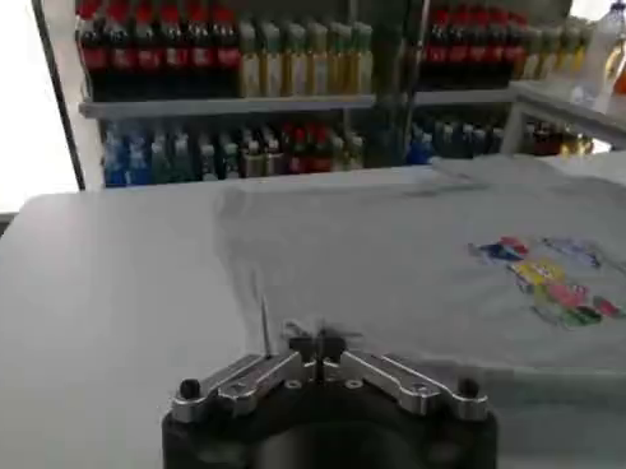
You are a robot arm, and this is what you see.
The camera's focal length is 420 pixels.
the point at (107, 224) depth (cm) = 48.0
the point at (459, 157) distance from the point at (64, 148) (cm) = 163.1
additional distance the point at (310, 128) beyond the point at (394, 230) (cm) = 93.4
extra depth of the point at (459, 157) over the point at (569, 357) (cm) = 126.5
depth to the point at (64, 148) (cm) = 176.5
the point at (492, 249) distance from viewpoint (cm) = 46.5
